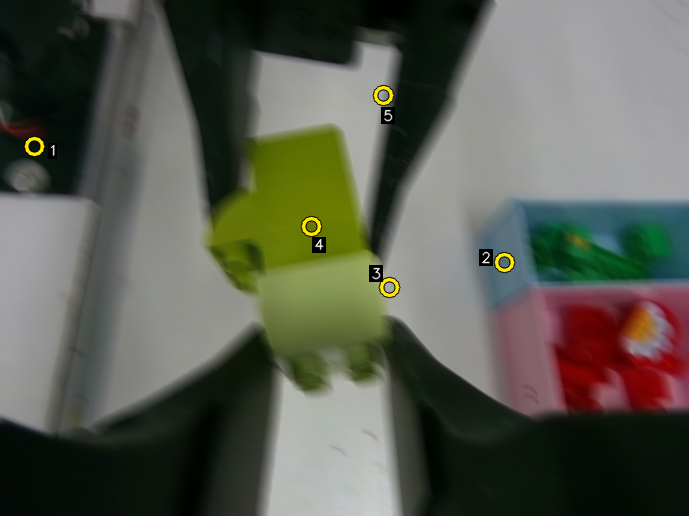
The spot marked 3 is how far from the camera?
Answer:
16.5 inches
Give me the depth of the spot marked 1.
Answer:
16.7 inches
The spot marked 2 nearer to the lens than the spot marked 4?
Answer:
No
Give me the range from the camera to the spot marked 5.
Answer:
19.4 inches
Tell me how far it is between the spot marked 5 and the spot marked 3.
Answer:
8.1 inches
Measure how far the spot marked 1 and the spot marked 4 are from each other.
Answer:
15.6 inches
